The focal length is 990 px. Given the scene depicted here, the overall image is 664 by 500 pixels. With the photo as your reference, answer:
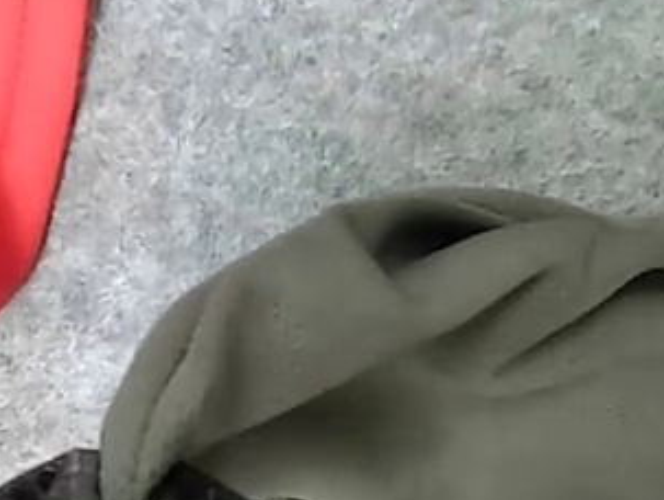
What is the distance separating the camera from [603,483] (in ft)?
0.568

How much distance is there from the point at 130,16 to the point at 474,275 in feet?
0.249

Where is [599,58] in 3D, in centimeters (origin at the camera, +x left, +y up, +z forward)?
(-4.6, 3.3, 18.8)

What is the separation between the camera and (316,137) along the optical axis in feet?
0.609

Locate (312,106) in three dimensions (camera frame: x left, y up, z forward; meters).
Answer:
(0.004, 0.026, 0.184)

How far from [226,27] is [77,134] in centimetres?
3.3

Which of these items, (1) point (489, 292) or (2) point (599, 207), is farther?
(2) point (599, 207)

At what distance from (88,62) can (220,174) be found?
0.103 feet

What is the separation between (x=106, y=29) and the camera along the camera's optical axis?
0.178 meters

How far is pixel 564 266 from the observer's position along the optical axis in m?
0.165

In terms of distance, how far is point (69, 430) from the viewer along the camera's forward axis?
0.192 m

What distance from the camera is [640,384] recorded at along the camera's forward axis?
174 millimetres

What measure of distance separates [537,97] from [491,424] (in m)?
0.059

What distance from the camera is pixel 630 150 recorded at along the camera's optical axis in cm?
19.2

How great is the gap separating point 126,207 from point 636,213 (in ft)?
0.305

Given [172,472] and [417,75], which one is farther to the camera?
[417,75]

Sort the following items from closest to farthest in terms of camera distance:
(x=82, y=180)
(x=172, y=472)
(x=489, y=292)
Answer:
(x=172, y=472), (x=489, y=292), (x=82, y=180)

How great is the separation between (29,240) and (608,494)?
4.31 inches

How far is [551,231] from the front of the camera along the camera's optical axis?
0.537ft

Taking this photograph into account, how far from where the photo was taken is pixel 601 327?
17.4 cm

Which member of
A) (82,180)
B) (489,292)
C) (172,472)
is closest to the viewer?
(172,472)

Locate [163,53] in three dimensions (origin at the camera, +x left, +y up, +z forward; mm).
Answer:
(30, 36, 180)
